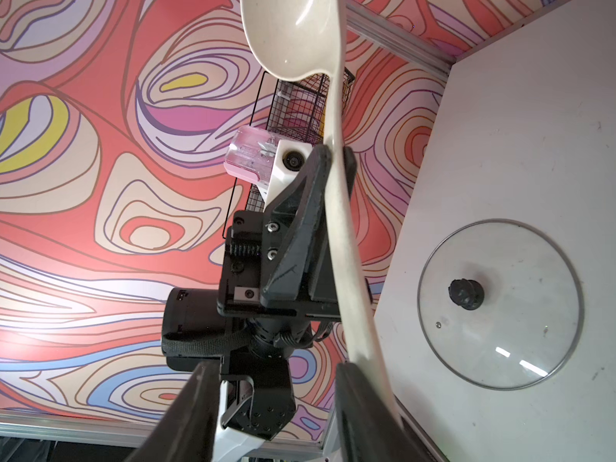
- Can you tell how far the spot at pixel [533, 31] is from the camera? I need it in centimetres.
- Depth: 51.4 centimetres.
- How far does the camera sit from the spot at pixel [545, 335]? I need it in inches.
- The depth is 14.8 inches.
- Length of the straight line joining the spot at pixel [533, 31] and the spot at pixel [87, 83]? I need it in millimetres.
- They're about 824 millimetres apart.
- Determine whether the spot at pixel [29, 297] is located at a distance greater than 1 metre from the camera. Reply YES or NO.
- NO
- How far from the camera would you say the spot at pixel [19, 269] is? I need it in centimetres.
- Around 45.5 centimetres.
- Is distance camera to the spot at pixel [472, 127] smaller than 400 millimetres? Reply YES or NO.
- NO
